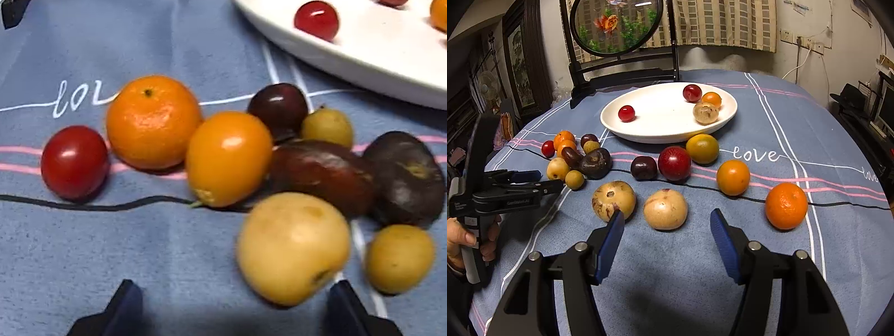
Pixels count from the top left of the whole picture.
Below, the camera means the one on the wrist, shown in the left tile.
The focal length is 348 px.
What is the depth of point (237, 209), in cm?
14.4
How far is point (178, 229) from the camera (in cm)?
13.6
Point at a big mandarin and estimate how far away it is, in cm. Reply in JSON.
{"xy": [154, 121], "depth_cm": 13.9}
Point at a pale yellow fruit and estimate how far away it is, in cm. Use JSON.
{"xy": [293, 256], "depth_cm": 10.4}
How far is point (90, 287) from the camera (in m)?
0.12
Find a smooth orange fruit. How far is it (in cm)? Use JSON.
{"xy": [229, 158], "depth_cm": 12.8}
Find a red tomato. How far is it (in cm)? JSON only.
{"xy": [75, 162], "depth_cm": 13.3}
